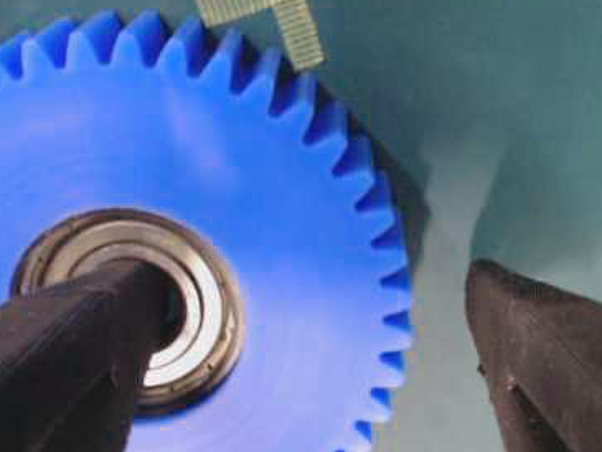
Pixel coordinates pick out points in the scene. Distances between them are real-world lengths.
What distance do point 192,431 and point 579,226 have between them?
0.069 meters

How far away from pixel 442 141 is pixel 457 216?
1.3 cm

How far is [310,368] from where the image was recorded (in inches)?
6.28

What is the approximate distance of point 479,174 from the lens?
16.9 centimetres

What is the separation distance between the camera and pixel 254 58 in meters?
0.163

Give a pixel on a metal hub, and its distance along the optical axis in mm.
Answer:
(195, 329), 162 mm

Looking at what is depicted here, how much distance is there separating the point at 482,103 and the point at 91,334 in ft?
0.231

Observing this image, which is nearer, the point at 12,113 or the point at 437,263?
the point at 12,113

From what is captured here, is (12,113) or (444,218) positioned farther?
(444,218)

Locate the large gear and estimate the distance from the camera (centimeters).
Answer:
[261, 172], 15.0 centimeters

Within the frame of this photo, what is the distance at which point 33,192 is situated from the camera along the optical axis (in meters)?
0.152

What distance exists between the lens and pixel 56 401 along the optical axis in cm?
12.5

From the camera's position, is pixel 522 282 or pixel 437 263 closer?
pixel 522 282

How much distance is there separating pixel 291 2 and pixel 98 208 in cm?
4.2

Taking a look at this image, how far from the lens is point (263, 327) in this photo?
158 mm

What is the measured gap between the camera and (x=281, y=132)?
0.148 m

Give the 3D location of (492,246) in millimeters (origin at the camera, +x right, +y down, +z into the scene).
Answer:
(31, 3, 173)

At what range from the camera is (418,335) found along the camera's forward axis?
17.9 centimetres

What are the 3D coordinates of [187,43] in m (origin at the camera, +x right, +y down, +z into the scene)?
(-0.016, -0.025, 0.148)
